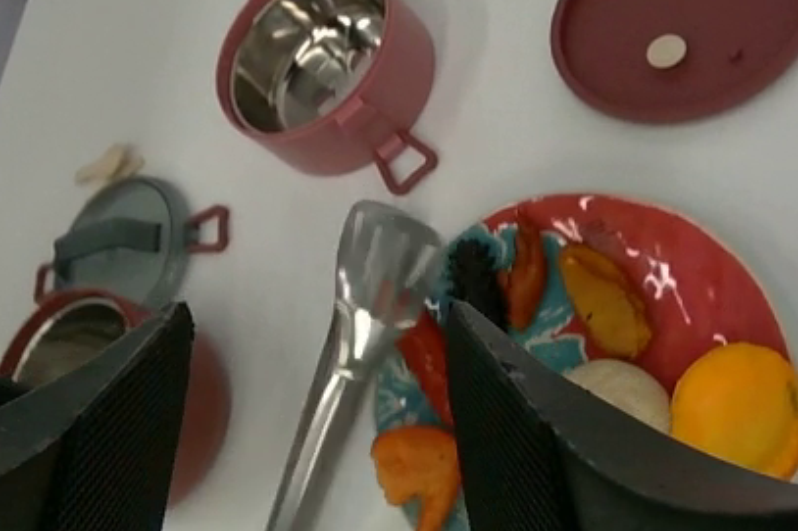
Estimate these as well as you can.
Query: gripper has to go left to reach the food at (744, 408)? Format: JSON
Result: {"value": false}
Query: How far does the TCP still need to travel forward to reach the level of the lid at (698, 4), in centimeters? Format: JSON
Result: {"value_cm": 29.4}
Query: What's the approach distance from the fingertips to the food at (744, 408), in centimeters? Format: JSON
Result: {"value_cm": 6.0}
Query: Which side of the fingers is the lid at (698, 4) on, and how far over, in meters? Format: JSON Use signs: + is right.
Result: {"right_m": 0.218}
